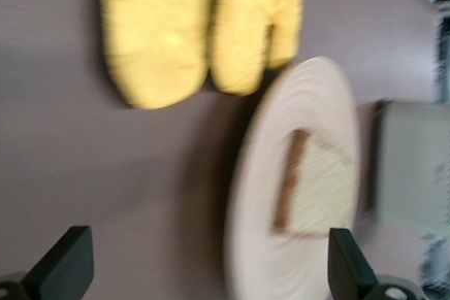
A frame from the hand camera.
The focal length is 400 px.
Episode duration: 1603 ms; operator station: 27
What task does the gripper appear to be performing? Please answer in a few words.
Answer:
Handling a plate of bread
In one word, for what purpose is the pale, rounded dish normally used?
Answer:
Serving
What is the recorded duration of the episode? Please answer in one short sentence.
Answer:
The recorded duration of the episode is 1603 ms.
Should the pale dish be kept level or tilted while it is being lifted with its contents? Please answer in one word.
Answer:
Level
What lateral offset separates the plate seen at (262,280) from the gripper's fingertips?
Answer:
right: 3.8 cm
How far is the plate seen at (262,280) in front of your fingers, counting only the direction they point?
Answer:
24.0 cm
